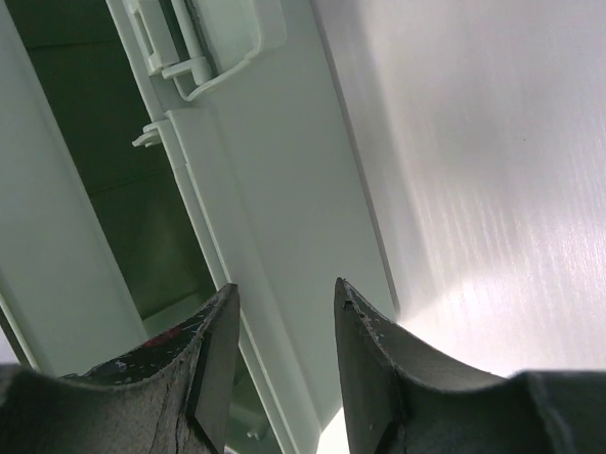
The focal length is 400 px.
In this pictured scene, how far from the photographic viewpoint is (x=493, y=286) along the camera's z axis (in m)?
0.193

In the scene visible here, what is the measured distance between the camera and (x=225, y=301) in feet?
0.392

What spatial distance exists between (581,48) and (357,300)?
0.383 feet

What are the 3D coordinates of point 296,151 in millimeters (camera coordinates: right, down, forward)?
(-3, -34, 185)

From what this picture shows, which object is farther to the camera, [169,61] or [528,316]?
[528,316]

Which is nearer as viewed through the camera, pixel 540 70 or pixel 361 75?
pixel 540 70

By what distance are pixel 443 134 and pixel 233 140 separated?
0.095 metres

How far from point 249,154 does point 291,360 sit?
0.090m

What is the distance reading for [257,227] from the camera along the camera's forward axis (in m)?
0.168

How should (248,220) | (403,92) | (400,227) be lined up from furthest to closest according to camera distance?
(400,227) > (403,92) > (248,220)

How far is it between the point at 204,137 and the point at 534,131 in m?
0.128

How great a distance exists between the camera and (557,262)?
6.65 inches

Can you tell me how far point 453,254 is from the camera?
7.95 inches

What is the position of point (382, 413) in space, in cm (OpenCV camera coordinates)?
(1.4, 3.3, 7.0)

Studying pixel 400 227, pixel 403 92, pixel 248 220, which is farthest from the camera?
pixel 400 227

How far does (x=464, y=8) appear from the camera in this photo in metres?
0.159

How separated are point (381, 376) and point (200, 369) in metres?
0.037

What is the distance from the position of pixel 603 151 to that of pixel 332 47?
0.130 meters

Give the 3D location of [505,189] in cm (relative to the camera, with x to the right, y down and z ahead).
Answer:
(8.7, -1.6, 17.3)

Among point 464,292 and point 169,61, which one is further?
point 464,292

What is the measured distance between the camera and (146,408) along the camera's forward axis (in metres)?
0.050

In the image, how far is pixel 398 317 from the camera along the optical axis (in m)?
0.243

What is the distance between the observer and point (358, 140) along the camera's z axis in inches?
8.53
